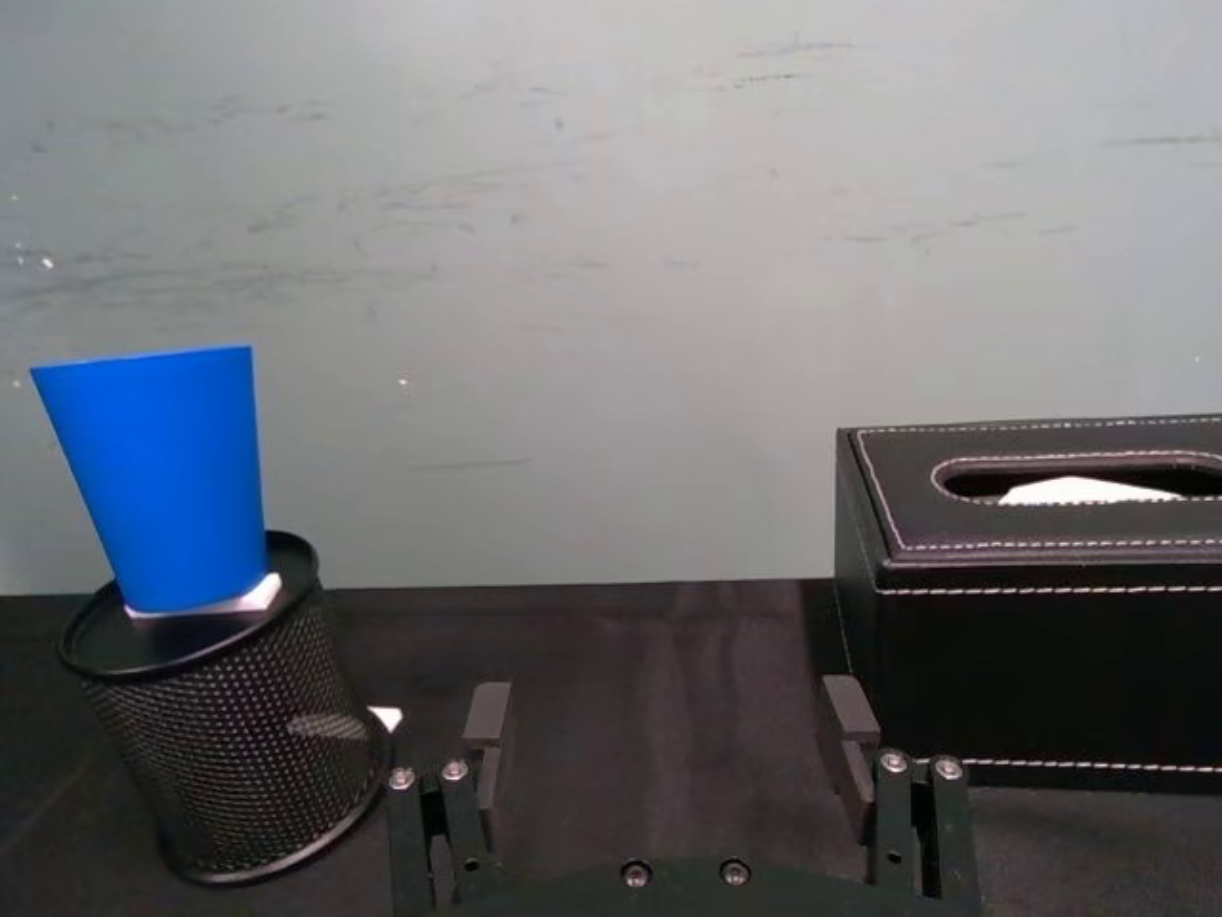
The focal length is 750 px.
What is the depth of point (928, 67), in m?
0.571
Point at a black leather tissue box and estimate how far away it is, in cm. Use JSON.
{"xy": [1043, 591], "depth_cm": 24.0}
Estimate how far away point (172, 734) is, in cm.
23.5
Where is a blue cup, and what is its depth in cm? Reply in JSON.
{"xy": [163, 480], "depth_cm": 22.6}
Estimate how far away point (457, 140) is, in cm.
62.4
